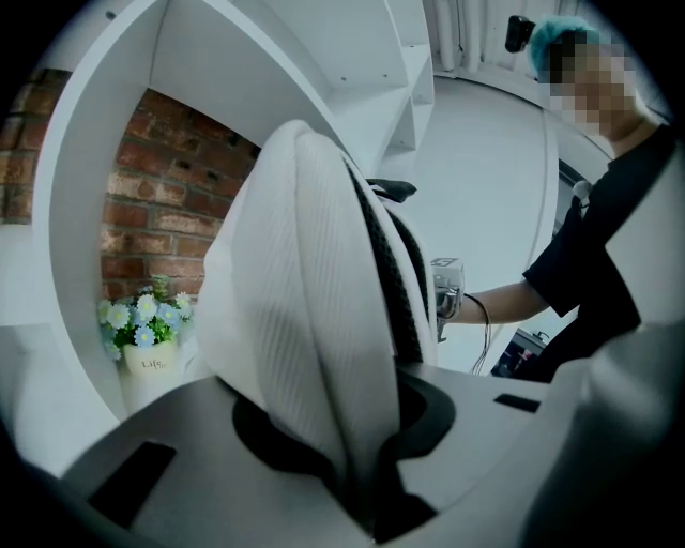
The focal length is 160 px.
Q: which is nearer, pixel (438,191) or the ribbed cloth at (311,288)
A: The ribbed cloth at (311,288) is in front.
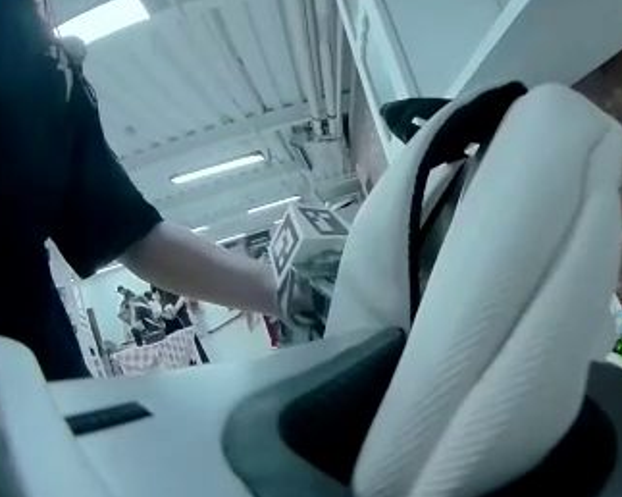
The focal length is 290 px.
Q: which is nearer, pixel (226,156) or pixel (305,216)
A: Pixel (305,216) is in front.
